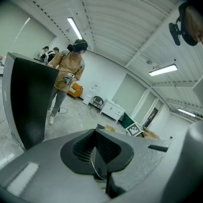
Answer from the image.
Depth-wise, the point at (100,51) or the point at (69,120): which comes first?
the point at (69,120)
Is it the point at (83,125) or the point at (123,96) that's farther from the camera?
the point at (123,96)
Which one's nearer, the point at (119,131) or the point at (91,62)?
the point at (119,131)
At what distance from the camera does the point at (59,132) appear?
3.1 feet
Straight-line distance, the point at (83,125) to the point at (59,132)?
2.3 feet
